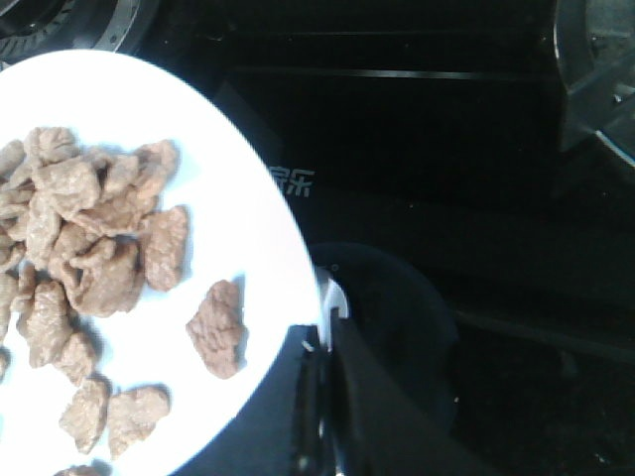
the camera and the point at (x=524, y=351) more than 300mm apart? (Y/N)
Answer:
N
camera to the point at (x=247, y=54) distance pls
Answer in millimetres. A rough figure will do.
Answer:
298mm
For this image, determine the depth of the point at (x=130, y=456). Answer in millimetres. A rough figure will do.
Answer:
145mm
